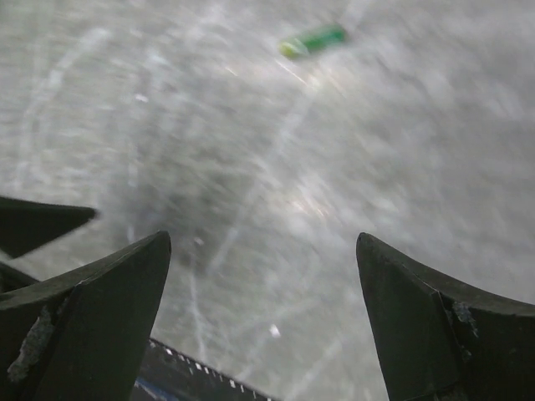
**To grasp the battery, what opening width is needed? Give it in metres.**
About 0.016 meters.

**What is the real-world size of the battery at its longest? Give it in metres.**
About 0.048 meters.

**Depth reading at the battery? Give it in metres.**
About 0.235 meters.

